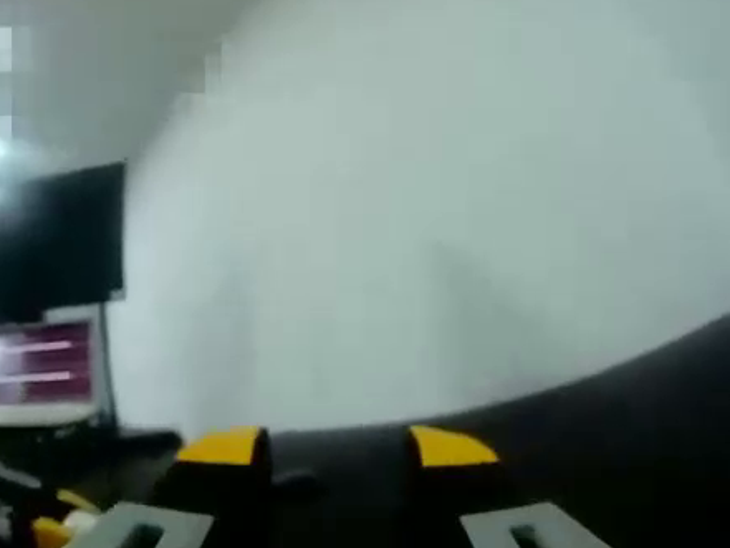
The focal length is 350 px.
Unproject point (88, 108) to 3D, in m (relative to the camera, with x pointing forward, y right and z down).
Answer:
(1.197, -1.368, -0.836)

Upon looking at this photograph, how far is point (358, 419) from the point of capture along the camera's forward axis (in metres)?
0.724

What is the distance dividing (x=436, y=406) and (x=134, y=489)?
1.772 ft

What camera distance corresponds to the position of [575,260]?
490 mm

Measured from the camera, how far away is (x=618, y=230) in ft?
1.451

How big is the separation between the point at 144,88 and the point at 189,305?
110.0cm

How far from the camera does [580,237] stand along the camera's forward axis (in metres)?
0.484

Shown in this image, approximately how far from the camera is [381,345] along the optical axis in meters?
0.701

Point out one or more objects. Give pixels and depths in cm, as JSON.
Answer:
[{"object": "dark monitor", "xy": [38, 247], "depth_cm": 58.7}, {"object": "pale wall", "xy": [502, 184], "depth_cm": 56.4}]

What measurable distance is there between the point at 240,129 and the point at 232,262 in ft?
1.427

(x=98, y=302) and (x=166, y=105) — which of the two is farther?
(x=166, y=105)

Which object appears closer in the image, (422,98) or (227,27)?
(422,98)

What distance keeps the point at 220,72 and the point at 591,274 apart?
54.86 inches

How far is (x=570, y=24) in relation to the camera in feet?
1.472

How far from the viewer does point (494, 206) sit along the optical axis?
0.575 metres

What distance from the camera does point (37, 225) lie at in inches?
23.32

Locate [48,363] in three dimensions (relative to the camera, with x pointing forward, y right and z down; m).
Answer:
(0.568, -0.759, 0.225)

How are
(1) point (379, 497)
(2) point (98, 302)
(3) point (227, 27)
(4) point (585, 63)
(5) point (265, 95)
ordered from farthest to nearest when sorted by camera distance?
1. (3) point (227, 27)
2. (5) point (265, 95)
3. (2) point (98, 302)
4. (4) point (585, 63)
5. (1) point (379, 497)
